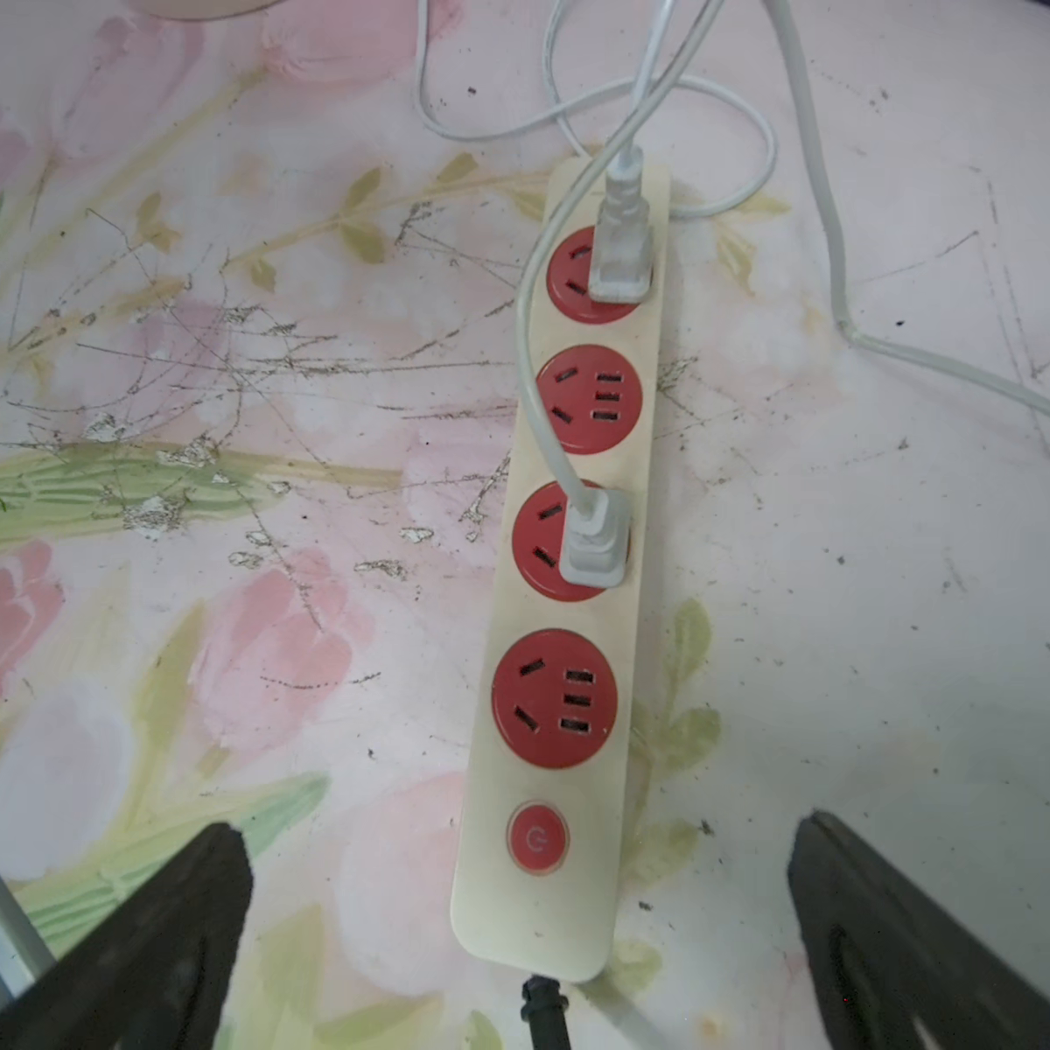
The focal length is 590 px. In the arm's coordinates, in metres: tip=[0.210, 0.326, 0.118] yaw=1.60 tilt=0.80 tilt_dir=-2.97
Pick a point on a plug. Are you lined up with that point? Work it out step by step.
Plug: pixel (599, 522)
Going straight down, the gripper lands at: (553, 797)
Error right in the image ~ 0.016 m
Error up in the image ~ 0.067 m
Image right, in the arm's axes = (cos(yaw), sin(yaw)) = (cos(1.60), sin(1.60)) = (-0.029, 1.000)
Image up, in the arm's axes = (-sin(yaw), cos(yaw)) = (-1.000, -0.029)
Move = error right * image right + error up * image up = 0.016 * (-0.029, 1.000) + 0.067 * (-1.000, -0.029) = (-0.067, 0.014) m
Goal = tip + move = (0.210, 0.326) + (-0.067, 0.014) = (0.143, 0.340) m
Distance to move = sqrt((-0.067)**2 + 0.014**2) = 0.068 m
Lined up (within 0.02 m)? 0.068 >= 0.02, so no
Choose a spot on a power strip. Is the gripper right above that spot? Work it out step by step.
Power strip: pixel (535, 887)
Going straight down, the gripper lands at: (553, 797)
Error right in the image ~ -0.006 m
Error up in the image ~ -0.022 m
Image right, in the arm's axes = (cos(yaw), sin(yaw)) = (cos(1.60), sin(1.60)) = (-0.029, 1.000)
Image up, in the arm's axes = (-sin(yaw), cos(yaw)) = (-1.000, -0.029)
Move = error right * image right + error up * image up = -0.006 * (-0.029, 1.000) + (-0.022) * (-1.000, -0.029) = (0.022, -0.005) m
Goal = tip + move = (0.210, 0.326) + (0.022, -0.005) = (0.232, 0.321) m
Distance to move = sqrt(0.022**2 + (-0.005)**2) = 0.023 m
Lined up (within 0.02 m)? 0.023 >= 0.02, so no
